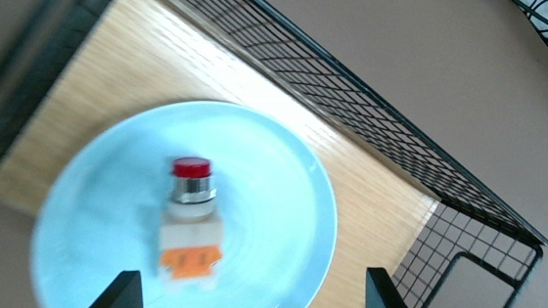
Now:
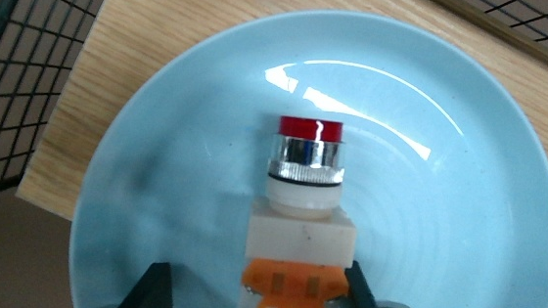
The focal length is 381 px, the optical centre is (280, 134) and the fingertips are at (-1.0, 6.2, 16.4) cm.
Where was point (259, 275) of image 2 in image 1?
[170, 258]
